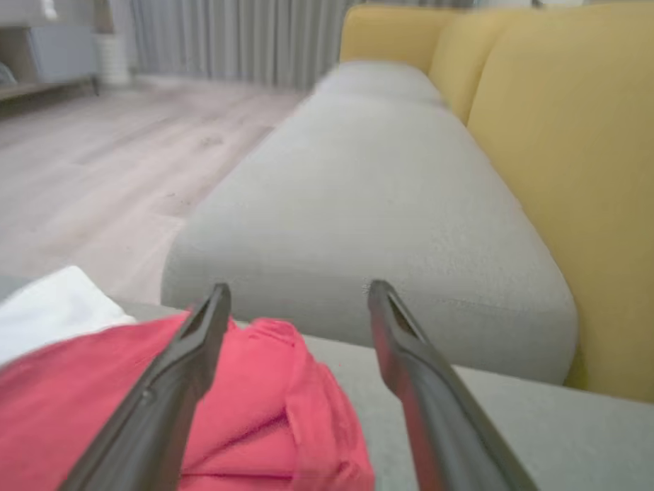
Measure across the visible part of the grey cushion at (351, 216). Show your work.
Real span ≈ 50.8 cm
Edge pixels: (215, 189), (550, 256)
Apparent span = √((550 - 215)² + (256 - 189)²) = 342 px
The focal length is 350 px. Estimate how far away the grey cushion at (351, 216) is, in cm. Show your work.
Depth = focal length × real span / apparent span = 350 × 50.8 / 342 = 52.0 cm
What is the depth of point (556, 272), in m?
0.458
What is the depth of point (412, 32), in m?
2.143
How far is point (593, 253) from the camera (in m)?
0.467
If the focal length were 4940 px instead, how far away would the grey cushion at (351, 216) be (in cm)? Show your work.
Depth = focal length × real span / apparent span = 4940 × 50.8 / 342 = 733.8 cm
